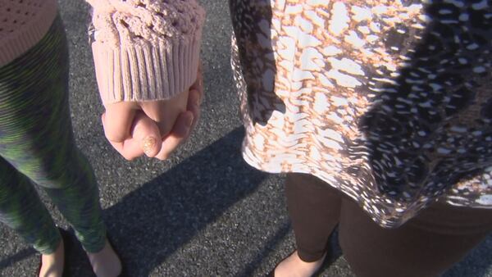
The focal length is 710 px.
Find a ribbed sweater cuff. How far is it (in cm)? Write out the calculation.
Position in the image: (146, 70)
Edge pixels: (97, 77), (198, 61)
Size in pixels = √((198 − 97)² + (77 − 61)²) = 102 px
Actual size ≈ 10.0 cm
Depth = focal length × actual size / size in pixels = 710 × 10.0 / 102 = 69.6 cm
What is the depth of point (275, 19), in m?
0.693
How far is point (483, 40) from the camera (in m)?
0.616
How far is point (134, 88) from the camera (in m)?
0.690
